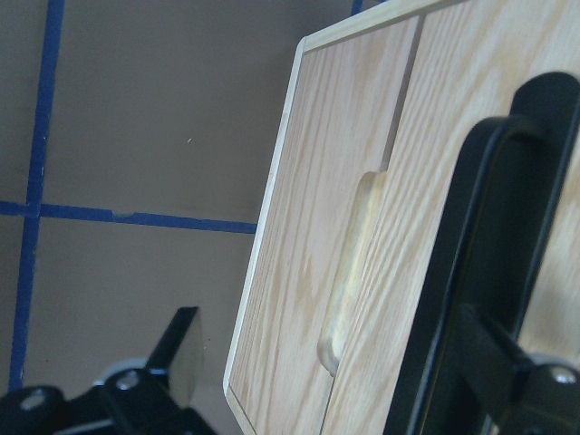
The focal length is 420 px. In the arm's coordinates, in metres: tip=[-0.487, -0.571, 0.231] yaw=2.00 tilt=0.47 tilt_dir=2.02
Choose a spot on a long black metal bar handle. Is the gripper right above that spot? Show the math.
Long black metal bar handle: pixel (514, 156)
Where the gripper would land: (193, 215)
Offset right in the picture: about 0.062 m
Offset up in the picture: about 0.059 m
Picture right, in the arm's axes = (cos(yaw), sin(yaw)) = (cos(2.00), sin(2.00)) = (-0.416, 0.909)
Picture up, in the arm's axes = (-sin(yaw), cos(yaw)) = (-0.909, -0.416)
Move = offset right * picture right + offset up * picture up = 0.062 * (-0.416, 0.909) + 0.059 * (-0.909, -0.416) = (-0.079, 0.032) m
New position = tip + move = (-0.487, -0.571) + (-0.079, 0.032) = (-0.566, -0.539) m
Length of the move = sqrt((-0.079)^2 + 0.032^2) = 0.085 m
Lined up (within 0.02 m)? 0.085 >= 0.02, so no
